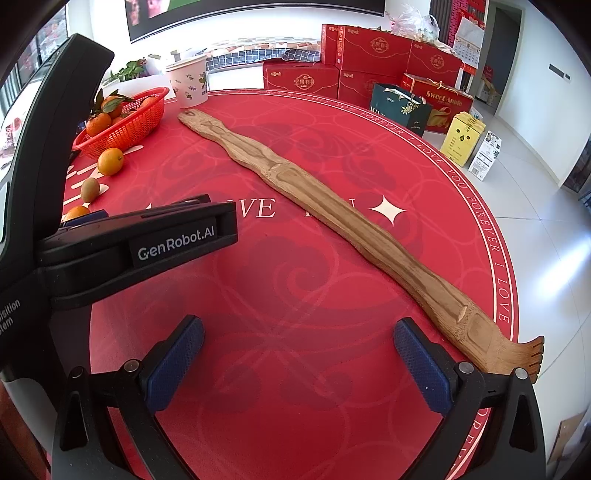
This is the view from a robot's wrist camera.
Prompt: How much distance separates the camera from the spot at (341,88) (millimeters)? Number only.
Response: 1021

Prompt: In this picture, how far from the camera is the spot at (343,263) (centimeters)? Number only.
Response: 13.3

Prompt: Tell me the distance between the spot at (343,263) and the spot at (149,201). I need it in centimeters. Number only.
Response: 16.8

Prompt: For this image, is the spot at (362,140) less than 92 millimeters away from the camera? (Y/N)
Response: N

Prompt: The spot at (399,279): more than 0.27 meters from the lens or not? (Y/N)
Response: N

